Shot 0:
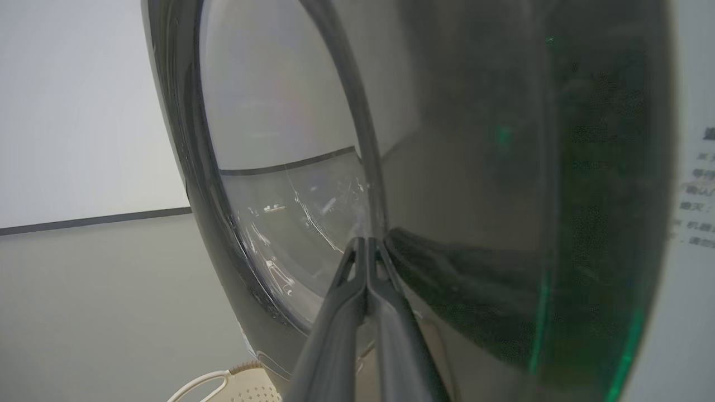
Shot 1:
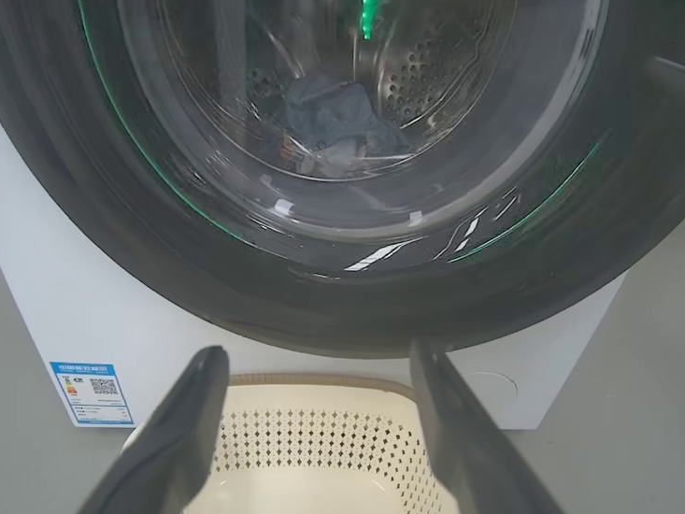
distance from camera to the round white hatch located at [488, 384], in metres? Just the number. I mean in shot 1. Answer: 0.490
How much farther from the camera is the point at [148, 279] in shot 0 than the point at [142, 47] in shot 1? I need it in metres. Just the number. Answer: 0.533
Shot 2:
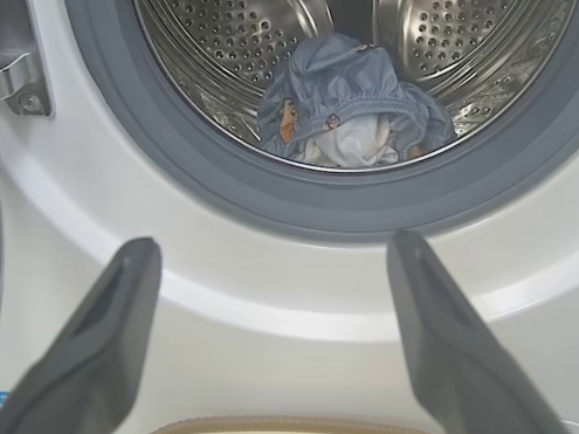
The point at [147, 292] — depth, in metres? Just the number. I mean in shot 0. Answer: 0.792
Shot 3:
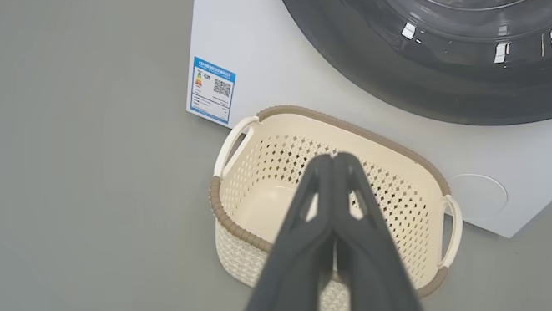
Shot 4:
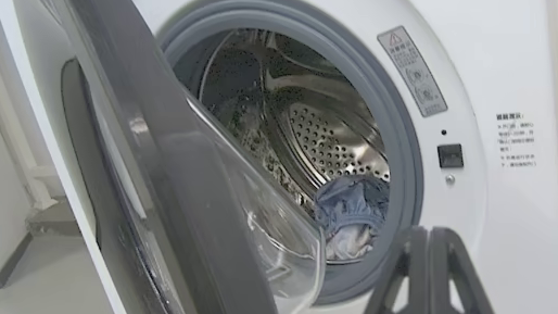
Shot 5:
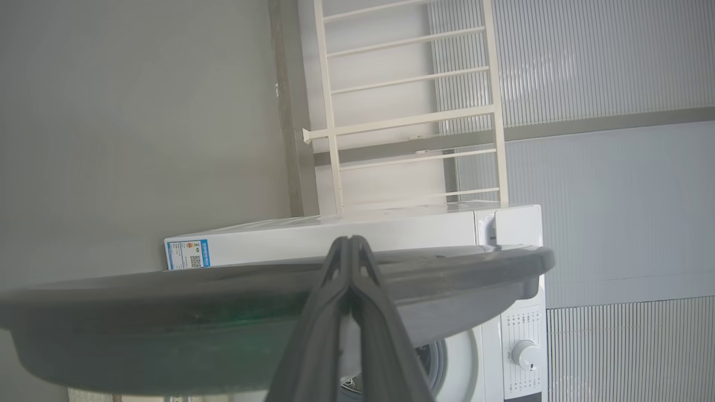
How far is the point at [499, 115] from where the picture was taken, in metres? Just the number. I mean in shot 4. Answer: 0.386
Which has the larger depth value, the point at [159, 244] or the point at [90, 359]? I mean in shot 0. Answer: point at [159, 244]
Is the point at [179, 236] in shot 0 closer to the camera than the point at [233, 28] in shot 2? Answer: Nope
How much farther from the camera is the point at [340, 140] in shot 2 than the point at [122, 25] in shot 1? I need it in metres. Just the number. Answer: 0.149
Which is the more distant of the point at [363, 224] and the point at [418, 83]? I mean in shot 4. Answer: point at [363, 224]
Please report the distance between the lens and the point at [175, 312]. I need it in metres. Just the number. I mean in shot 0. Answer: 0.716
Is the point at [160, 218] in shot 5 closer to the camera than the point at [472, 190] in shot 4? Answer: Nope
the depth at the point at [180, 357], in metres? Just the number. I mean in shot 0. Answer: 0.588
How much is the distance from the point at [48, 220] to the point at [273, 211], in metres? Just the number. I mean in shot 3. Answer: 0.274
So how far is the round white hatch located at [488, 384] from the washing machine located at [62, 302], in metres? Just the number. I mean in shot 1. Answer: 0.433
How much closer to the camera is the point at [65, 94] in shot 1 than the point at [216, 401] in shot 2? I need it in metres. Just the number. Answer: 0.184
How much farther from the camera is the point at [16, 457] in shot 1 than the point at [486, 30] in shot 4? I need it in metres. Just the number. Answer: 0.115
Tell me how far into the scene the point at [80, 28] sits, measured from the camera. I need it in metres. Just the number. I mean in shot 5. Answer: 0.438
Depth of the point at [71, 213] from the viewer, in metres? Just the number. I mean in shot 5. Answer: 0.417
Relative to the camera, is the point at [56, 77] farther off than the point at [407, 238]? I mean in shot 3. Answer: Yep
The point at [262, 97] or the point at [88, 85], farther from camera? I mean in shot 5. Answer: point at [262, 97]
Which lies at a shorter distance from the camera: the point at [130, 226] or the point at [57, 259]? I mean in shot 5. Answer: point at [57, 259]
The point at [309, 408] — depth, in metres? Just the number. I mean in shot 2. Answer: 0.465
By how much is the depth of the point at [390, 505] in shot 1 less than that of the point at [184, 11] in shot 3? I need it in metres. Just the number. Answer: 0.383
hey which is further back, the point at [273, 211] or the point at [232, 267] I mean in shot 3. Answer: point at [273, 211]
